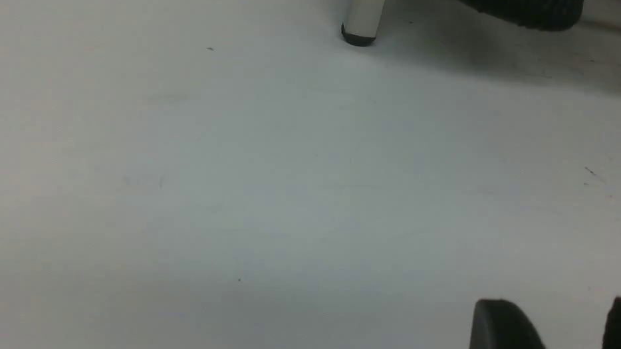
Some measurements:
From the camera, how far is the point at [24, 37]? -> about 28.5 cm
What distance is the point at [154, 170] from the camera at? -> about 24.3 cm
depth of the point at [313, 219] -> about 24.3 cm
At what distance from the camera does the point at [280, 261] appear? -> about 22.4 cm
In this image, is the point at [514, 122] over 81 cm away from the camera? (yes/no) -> no
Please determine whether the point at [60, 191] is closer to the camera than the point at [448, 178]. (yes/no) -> yes
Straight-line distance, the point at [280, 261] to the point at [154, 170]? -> about 6.4 cm
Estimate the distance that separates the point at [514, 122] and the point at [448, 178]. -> about 7.1 cm
